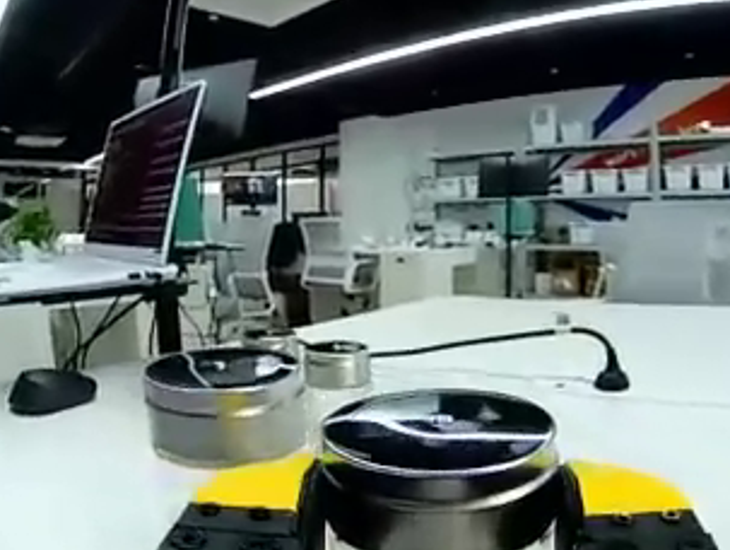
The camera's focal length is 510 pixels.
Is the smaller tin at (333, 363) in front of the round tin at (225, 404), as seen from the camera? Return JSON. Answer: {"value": false}
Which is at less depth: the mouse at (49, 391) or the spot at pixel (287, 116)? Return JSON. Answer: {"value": "mouse at (49, 391)"}
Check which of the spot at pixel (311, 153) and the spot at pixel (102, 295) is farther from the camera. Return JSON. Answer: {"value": "spot at pixel (311, 153)"}
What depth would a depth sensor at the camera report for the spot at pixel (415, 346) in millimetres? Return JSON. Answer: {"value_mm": 718}
